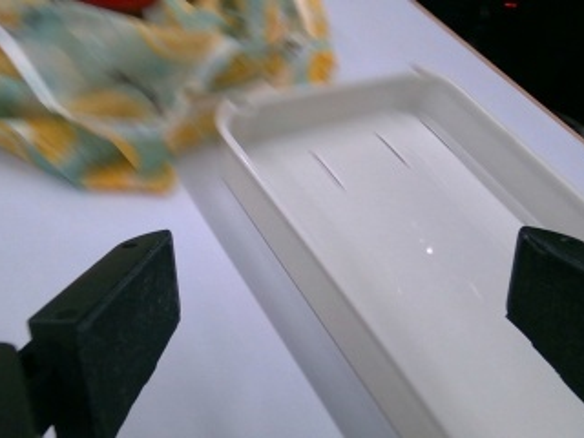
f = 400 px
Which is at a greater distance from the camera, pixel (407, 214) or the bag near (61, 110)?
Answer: pixel (407, 214)
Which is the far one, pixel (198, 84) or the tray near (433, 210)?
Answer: tray near (433, 210)
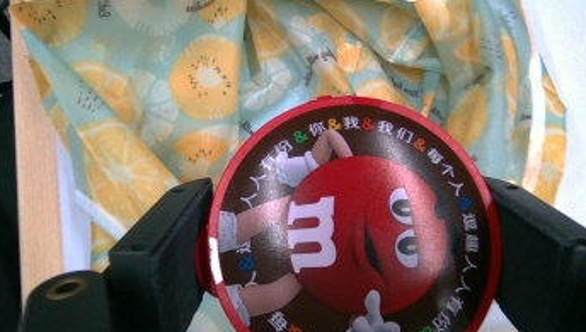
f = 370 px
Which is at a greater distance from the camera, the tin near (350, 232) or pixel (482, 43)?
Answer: pixel (482, 43)
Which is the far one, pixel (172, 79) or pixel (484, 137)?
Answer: pixel (172, 79)
